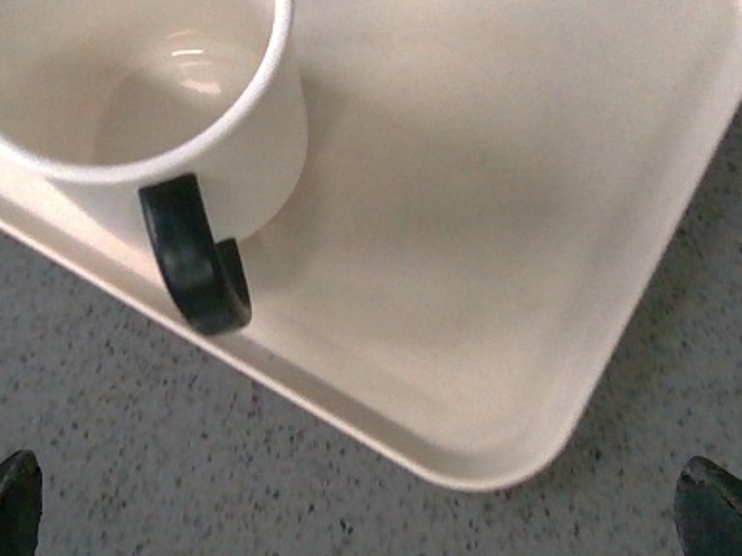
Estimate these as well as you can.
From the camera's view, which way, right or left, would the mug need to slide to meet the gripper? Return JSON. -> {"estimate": "right"}
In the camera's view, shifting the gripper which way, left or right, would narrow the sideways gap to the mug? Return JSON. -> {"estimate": "left"}
